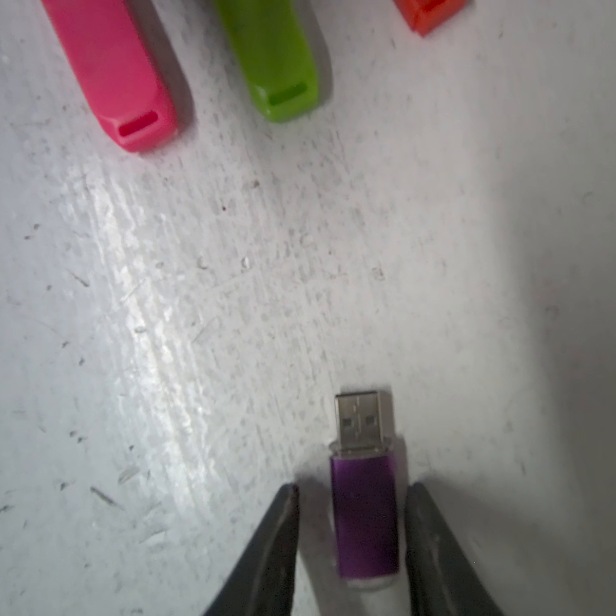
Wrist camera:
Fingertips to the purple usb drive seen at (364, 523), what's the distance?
~6 millimetres

